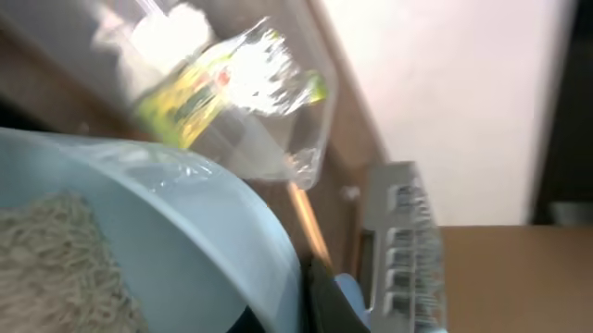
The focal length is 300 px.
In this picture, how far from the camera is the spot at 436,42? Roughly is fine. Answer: Its depth is about 56 cm.
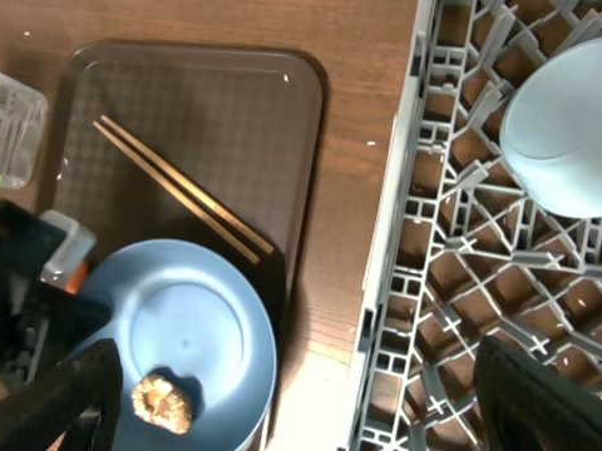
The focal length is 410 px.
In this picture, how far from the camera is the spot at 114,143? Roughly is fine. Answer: Its depth is about 43 cm.
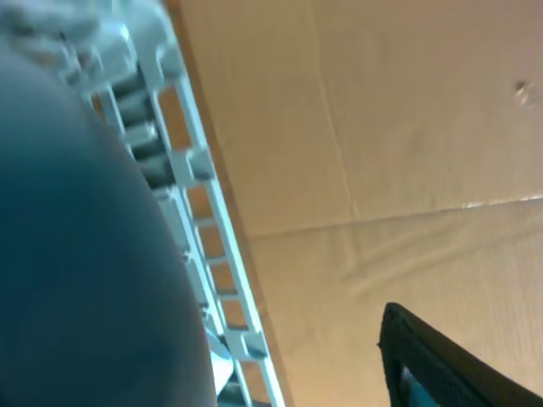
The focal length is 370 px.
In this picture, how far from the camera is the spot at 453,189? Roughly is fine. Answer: Its depth is about 43 cm.
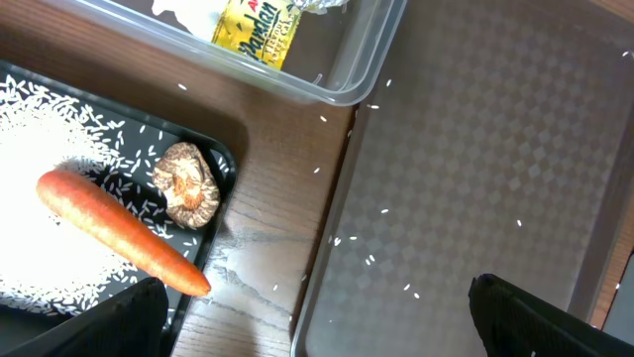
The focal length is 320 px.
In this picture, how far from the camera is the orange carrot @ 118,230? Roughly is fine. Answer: Its depth is about 21 cm.
